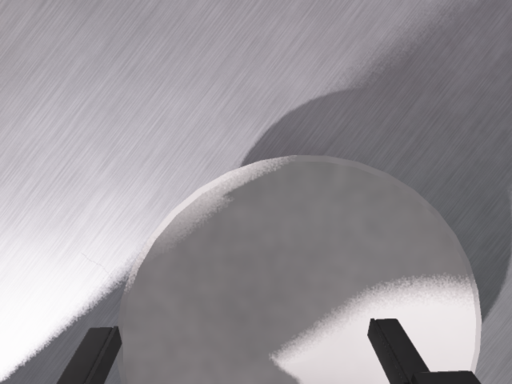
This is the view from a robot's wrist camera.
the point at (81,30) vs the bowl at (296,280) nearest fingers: The bowl
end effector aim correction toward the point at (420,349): 104 millimetres right and 52 millimetres down
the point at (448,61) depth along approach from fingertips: 111 millimetres
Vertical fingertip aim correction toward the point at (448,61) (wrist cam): Up
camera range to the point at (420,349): 173 millimetres
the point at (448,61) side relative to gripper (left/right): Right
